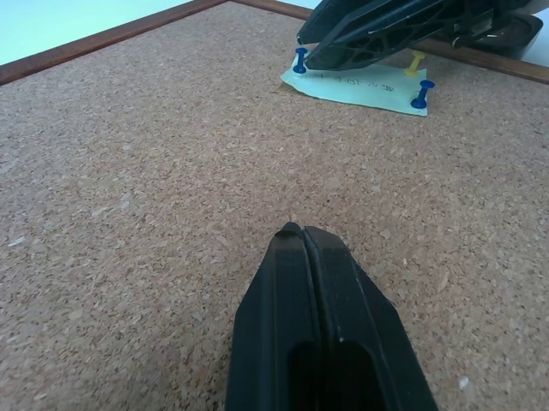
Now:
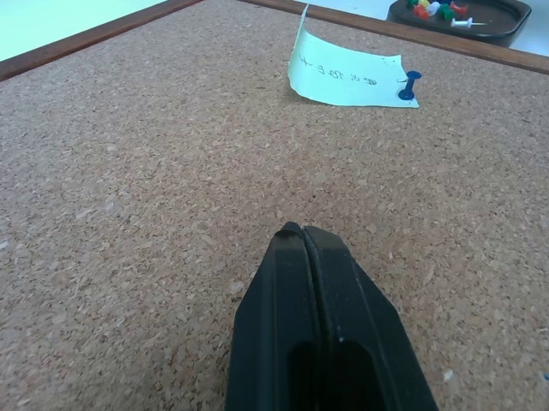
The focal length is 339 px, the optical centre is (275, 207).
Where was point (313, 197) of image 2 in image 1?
[327, 201]
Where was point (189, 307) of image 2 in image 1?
[204, 307]
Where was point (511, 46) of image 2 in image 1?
[523, 59]
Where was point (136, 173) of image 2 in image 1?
[151, 173]
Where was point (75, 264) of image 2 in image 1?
[91, 260]
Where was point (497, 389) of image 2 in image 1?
[514, 398]
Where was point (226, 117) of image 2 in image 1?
[241, 120]
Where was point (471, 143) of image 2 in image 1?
[483, 153]
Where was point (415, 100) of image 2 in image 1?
[427, 109]
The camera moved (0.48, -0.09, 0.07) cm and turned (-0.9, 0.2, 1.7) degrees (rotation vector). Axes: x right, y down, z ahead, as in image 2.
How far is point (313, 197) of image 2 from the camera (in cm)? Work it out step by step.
Match in image 1: (327, 201)
Lens distortion: small
Corrected for the turn = (327, 201) rotated by (0.9, -0.2, -1.7) degrees = (326, 194)
Disparity in x = 326 - 313 = 13 px
Pixels from centre = 326 - 275 = 51 px
Depth = (focal length * move right - pixels from centre * move ahead) / disparity = (339 * 0.48 - 51 * 0.07) / 13 = (162.72 - 3.57) / 13 = 159.15 / 13 = 12.2 cm
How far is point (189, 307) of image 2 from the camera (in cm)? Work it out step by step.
Match in image 1: (204, 307)
Lens distortion: small
Corrected for the turn = (204, 307) rotated by (0.9, -0.2, -1.7) degrees = (206, 303)
Disparity in x = 206 - 189 = 17 px
Pixels from centre = 206 - 275 = -69 px
Depth = (focal length * move right - pixels from centre * move ahead) / disparity = (339 * 0.48 - (-69) * 0.07) / 17 = (162.72 - (-4.83)) / 17 = 167.55 / 17 = 9.9 cm
